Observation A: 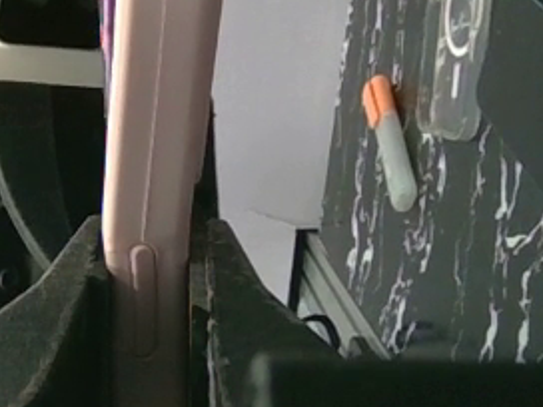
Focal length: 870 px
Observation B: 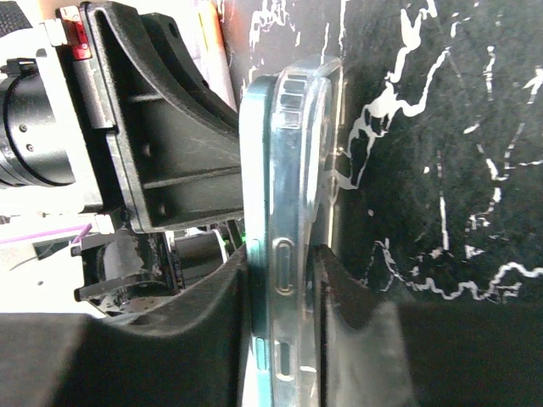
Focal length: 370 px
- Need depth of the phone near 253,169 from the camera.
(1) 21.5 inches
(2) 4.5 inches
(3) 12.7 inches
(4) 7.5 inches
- 2
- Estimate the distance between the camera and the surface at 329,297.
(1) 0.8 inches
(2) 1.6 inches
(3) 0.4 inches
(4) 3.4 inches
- 4
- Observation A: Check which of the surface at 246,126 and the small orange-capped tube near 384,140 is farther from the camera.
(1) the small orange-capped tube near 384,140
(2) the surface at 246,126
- 2
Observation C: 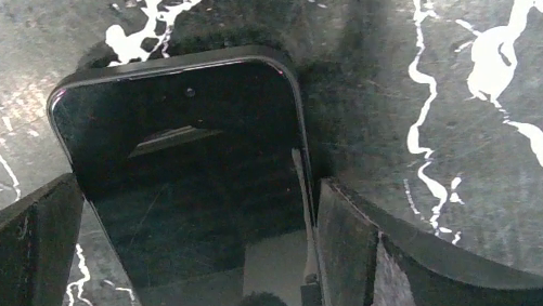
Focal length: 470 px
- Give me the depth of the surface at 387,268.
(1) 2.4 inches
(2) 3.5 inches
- 2
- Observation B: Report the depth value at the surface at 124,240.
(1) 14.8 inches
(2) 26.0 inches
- 1
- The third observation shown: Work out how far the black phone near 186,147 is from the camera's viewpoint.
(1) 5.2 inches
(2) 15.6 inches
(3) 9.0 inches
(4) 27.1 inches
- 1
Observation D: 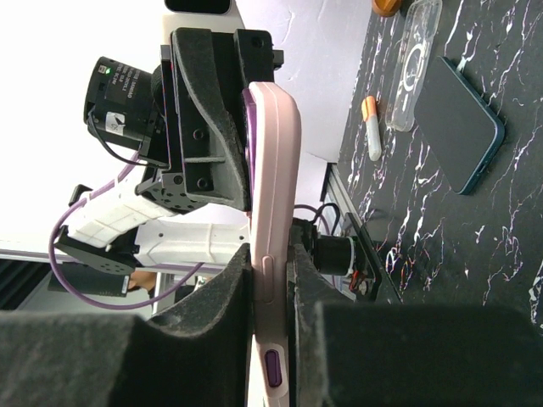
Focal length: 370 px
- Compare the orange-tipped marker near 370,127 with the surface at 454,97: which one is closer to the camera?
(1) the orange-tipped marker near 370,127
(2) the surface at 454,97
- 2
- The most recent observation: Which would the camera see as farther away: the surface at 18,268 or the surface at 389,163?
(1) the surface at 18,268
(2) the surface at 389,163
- 1
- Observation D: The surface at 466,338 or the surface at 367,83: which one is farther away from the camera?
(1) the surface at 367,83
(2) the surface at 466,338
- 1
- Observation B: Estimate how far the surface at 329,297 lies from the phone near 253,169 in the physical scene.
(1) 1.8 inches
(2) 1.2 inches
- 1
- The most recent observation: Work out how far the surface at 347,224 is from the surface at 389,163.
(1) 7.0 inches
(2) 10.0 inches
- 1
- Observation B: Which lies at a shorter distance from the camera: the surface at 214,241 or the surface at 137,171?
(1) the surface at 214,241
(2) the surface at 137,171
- 2
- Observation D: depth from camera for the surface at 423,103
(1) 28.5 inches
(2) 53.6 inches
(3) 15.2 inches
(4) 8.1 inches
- 3
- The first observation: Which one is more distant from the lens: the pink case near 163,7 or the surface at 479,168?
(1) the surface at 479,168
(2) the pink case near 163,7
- 1
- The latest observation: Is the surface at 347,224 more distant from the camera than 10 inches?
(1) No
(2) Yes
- 2
